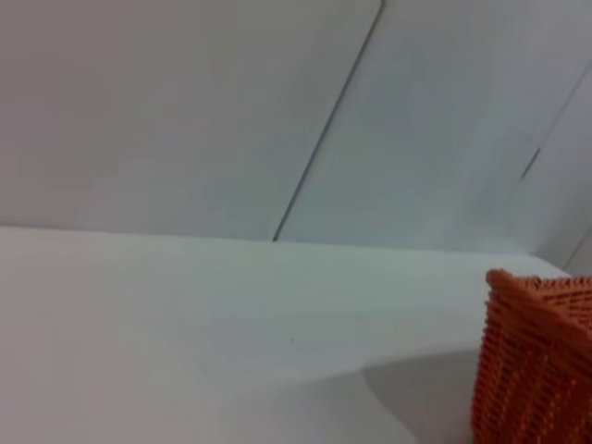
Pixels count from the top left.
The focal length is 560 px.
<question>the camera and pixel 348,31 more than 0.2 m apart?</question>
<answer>Yes.</answer>
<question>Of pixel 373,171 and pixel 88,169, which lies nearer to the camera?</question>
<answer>pixel 88,169</answer>
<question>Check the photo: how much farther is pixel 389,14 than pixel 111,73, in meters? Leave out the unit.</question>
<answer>0.110</answer>
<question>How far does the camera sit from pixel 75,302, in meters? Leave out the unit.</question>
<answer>0.290</answer>
